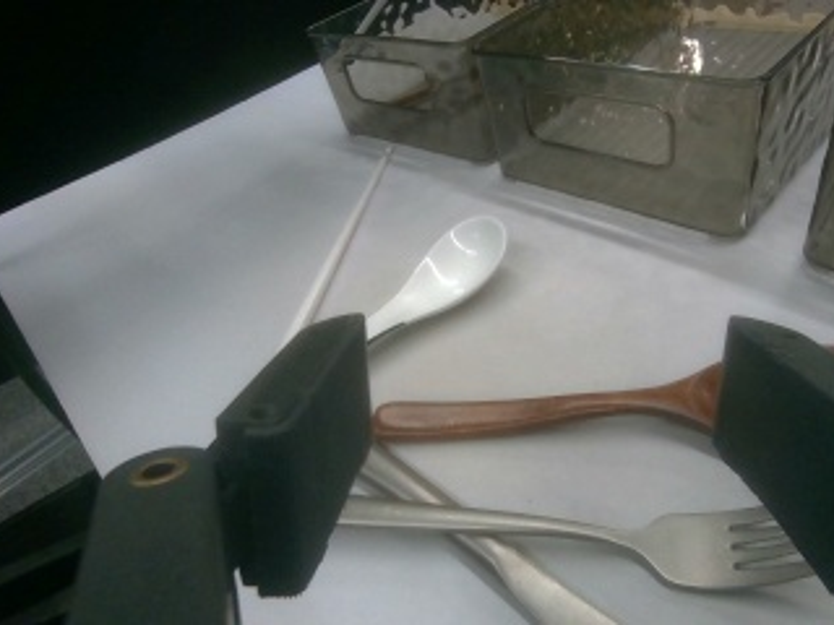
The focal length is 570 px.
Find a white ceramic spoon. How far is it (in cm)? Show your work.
Position in the image: (460, 264)
Endpoints: (392, 330), (499, 223)
Apparent size = sqrt((499 - 392)^2 + (330 - 223)^2) = 151 px
True size ≈ 7.1 cm
Distance from the camera = focal length * true size / apparent size = 570 * 7.1 / 151 = 26.8 cm
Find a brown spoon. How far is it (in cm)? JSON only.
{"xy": [681, 399], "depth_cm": 19.4}
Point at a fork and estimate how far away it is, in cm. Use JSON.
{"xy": [704, 550], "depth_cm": 16.3}
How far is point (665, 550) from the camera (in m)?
0.165
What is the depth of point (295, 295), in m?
0.299
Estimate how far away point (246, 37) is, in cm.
95.2
